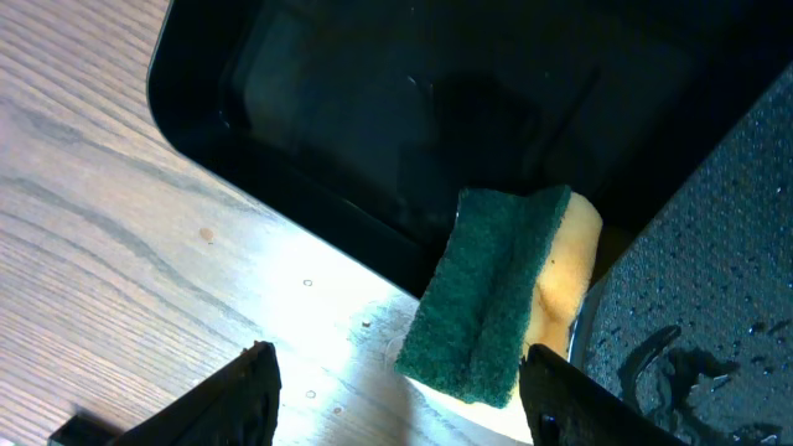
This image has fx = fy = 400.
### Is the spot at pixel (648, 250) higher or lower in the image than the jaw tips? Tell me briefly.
The spot at pixel (648, 250) is higher in the image.

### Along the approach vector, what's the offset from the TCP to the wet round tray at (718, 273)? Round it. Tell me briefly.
Around 8 cm forward.

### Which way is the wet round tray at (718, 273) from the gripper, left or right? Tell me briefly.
The answer is right.

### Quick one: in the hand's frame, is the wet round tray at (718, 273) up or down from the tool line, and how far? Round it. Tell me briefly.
The gripper should go 3 cm down.

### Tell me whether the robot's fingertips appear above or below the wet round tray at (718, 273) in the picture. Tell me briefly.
The robot's fingertips appear below the wet round tray at (718, 273) in the picture.

